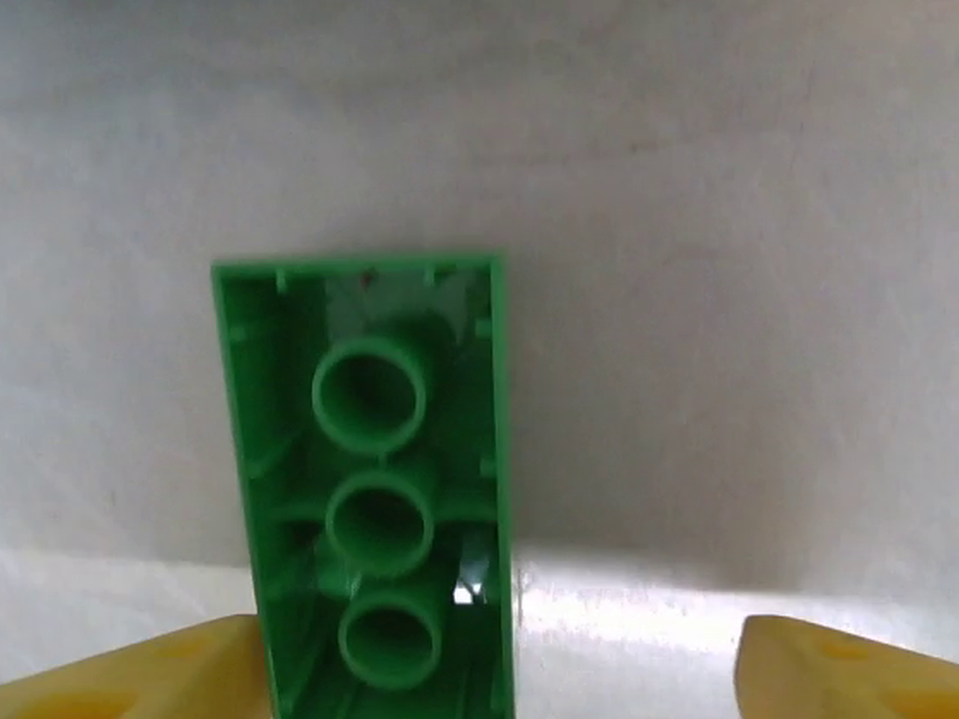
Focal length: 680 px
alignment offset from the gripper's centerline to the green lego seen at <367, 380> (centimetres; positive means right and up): -1.8, 3.6
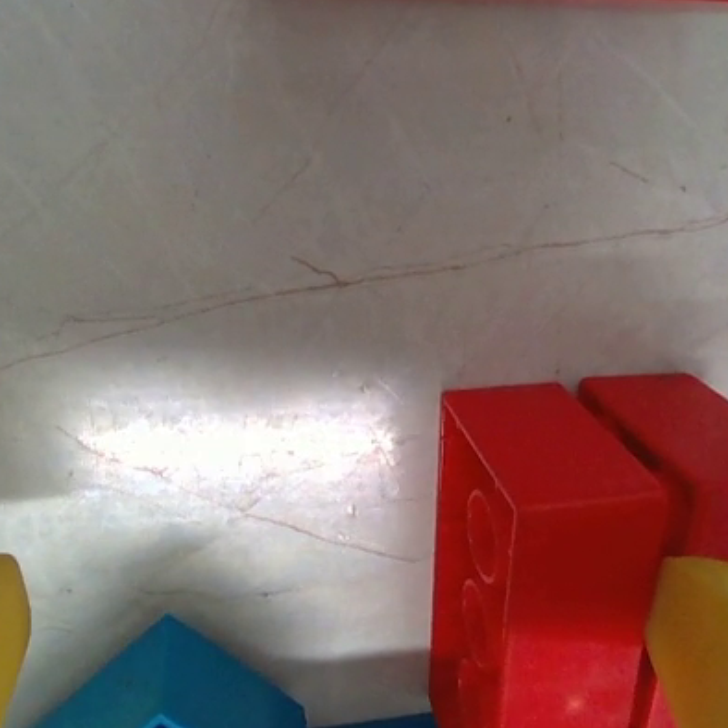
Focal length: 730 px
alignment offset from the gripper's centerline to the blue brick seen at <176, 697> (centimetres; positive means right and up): -2.2, -1.9
